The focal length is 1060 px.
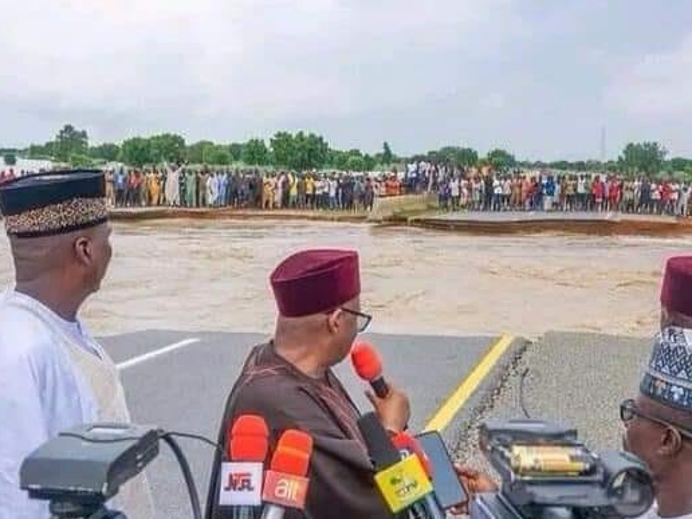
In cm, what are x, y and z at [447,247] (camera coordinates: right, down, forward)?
(279, -33, 2921)

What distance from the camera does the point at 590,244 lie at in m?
31.2

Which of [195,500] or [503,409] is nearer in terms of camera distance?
[195,500]

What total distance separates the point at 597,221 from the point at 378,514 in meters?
37.0

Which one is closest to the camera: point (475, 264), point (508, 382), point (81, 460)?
point (81, 460)

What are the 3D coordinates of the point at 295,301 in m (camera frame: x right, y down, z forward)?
(-0.14, 0.12, 2.99)

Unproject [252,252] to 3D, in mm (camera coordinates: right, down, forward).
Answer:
(-2374, -171, 26994)

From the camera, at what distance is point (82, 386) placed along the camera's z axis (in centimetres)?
273

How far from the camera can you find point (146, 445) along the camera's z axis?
1.86m

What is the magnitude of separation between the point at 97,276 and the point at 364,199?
44.0 m

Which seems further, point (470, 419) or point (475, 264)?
point (475, 264)

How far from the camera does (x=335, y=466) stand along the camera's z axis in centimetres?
272

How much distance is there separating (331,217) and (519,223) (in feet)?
25.8

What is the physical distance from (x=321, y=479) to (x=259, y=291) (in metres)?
16.1

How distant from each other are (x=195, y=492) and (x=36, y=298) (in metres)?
0.97

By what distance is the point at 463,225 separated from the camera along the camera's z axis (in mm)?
37297

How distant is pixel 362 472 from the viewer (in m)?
2.74

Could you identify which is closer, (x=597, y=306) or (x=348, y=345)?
(x=348, y=345)

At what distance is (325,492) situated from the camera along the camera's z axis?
2705mm

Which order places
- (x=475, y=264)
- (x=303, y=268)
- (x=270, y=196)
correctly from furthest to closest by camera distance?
(x=270, y=196)
(x=475, y=264)
(x=303, y=268)

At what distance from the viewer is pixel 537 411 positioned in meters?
8.22

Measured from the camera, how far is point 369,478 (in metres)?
2.76

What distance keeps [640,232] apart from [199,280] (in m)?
20.7
